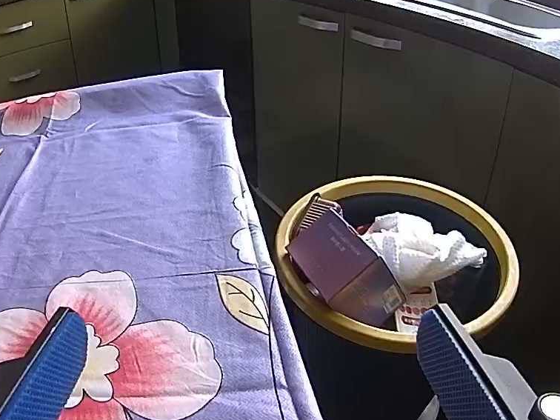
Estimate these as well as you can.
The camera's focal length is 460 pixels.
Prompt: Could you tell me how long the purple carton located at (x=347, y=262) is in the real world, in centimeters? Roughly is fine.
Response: Roughly 11 centimeters.

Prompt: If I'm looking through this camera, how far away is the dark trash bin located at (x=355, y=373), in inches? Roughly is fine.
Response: Roughly 15 inches.

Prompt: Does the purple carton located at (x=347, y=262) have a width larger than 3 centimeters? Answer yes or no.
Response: Yes.

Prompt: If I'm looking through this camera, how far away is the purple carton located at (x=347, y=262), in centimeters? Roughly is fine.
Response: Roughly 35 centimeters.

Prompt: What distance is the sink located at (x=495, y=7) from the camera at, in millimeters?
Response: Roughly 913 millimeters.

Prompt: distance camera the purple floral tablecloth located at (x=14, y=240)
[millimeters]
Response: Roughly 356 millimeters.

